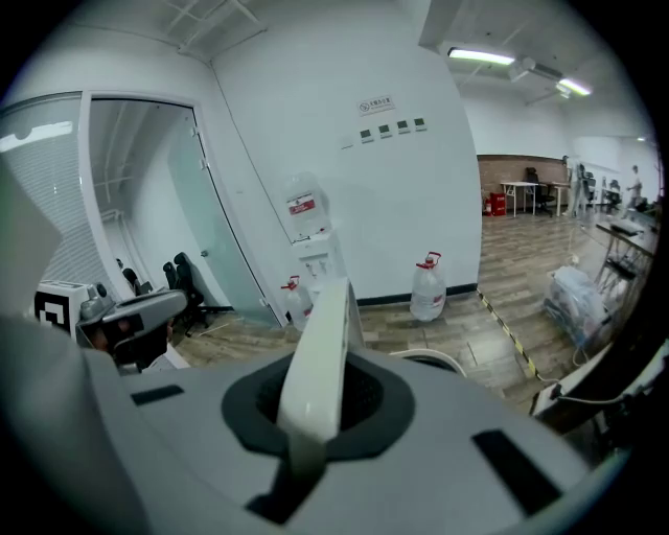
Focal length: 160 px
pixel (413, 256) depth estimate (meters): 1.182
pixel (350, 182) depth estimate (meters): 1.047
pixel (259, 259) depth estimate (meters): 1.326
pixel (206, 354) depth estimate (meters): 1.385
